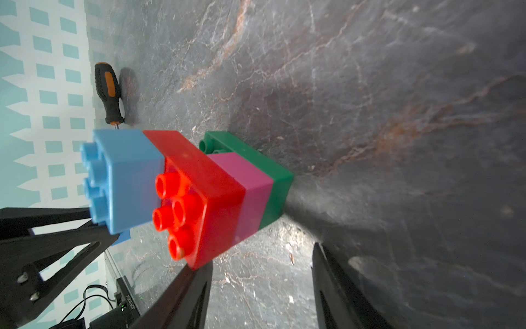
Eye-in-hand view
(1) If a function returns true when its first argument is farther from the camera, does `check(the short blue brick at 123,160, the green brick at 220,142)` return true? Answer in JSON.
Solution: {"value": "no"}
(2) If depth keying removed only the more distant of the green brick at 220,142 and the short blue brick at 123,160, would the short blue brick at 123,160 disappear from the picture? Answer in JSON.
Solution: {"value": "no"}
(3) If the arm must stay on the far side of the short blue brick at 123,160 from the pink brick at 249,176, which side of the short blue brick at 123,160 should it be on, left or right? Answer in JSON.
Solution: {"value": "left"}
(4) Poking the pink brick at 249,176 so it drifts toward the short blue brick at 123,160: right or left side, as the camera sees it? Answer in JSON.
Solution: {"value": "right"}
